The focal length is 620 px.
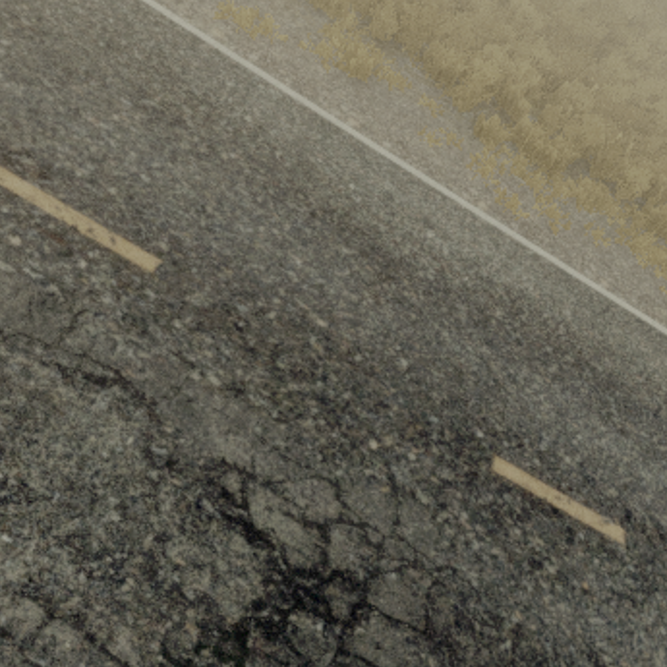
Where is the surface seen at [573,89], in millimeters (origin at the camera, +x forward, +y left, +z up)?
(11784, -3933, 3917)

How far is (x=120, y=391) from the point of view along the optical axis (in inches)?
176

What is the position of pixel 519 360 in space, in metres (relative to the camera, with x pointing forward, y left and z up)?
(6.80, -1.92, -0.35)

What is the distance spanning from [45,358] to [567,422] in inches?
199

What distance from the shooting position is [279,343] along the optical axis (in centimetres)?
543

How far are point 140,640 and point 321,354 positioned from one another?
2.87 m

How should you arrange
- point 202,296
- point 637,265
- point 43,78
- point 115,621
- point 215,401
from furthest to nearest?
point 637,265
point 43,78
point 202,296
point 215,401
point 115,621

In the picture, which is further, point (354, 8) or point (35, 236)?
point (354, 8)

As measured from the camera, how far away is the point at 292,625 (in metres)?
4.03

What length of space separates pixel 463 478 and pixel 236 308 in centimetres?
249

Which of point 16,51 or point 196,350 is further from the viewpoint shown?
point 16,51

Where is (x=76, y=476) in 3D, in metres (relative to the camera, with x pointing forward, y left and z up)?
(3.97, 1.76, -0.98)

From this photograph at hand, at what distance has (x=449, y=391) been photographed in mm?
6034

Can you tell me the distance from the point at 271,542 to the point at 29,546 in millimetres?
1655

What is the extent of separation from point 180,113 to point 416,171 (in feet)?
9.85

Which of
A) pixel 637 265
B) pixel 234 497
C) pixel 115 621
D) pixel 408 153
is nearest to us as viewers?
pixel 115 621

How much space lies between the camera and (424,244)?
24.0ft

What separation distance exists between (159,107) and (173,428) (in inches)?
145

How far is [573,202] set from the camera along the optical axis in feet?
32.6

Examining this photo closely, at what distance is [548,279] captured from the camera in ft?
26.5

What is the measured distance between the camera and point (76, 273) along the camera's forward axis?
491cm

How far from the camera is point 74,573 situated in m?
3.61

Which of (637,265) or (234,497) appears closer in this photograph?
(234,497)
